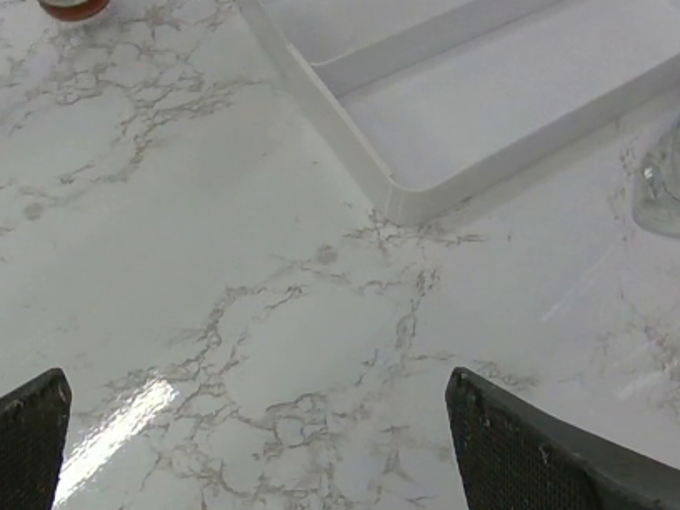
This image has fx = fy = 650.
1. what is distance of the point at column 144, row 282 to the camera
39.0 cm
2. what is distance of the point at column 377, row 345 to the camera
37.7 cm
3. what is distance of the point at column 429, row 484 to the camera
34.4 cm
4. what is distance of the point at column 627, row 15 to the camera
49.1 cm
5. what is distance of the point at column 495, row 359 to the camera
37.7 cm
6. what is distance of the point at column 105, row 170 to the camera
42.5 cm
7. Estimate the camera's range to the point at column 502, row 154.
39.3 cm
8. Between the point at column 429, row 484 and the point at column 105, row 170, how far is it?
28.2 cm
